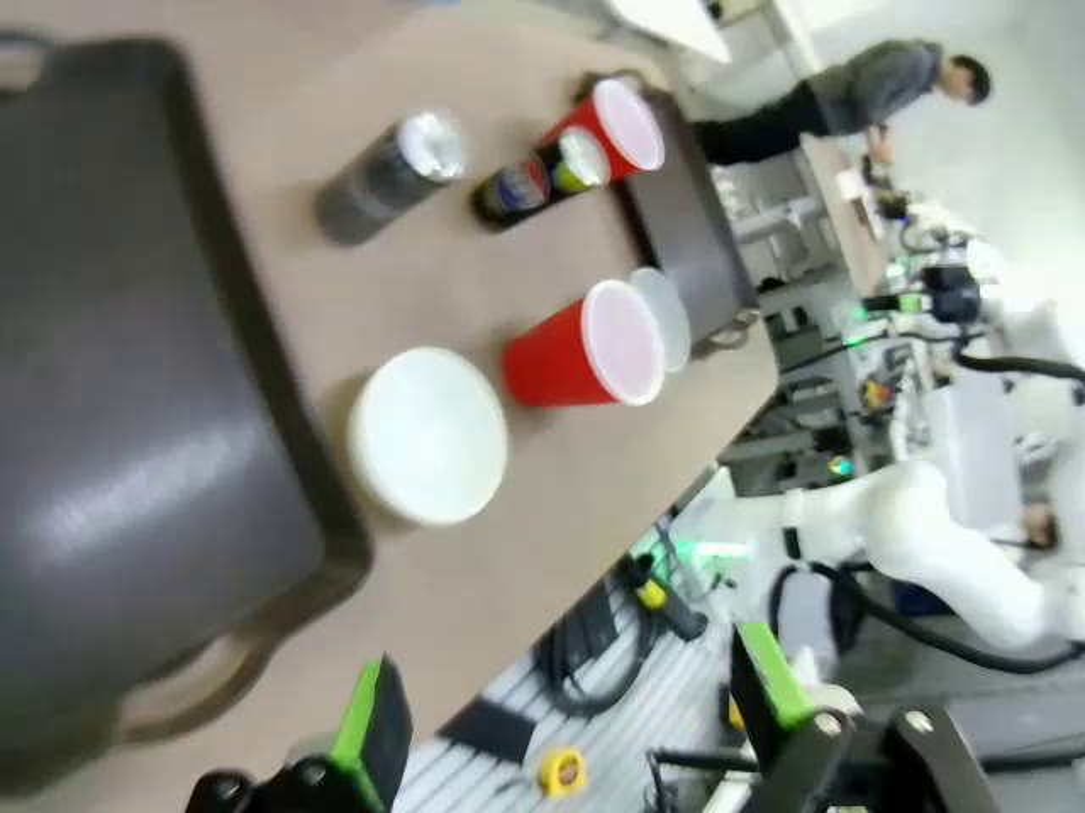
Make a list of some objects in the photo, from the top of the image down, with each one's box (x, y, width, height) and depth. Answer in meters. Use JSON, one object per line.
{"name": "dark gray tray", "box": [0, 41, 371, 708], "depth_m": 0.290}
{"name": "red plastic cup", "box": [541, 78, 124, 103], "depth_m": 0.538}
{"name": "dark gray tray", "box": [615, 88, 143, 258], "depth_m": 0.829}
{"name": "black soda can", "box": [315, 110, 151, 136], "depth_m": 0.332}
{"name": "black soda can", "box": [470, 125, 140, 105], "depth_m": 0.438}
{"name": "white bowl", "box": [629, 268, 63, 106], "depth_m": 0.669}
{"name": "red plastic cup", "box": [502, 279, 163, 127], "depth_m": 0.452}
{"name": "white bowl", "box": [348, 347, 161, 178], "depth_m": 0.383}
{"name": "yellow tape measure", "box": [537, 747, 50, 52], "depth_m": 0.655}

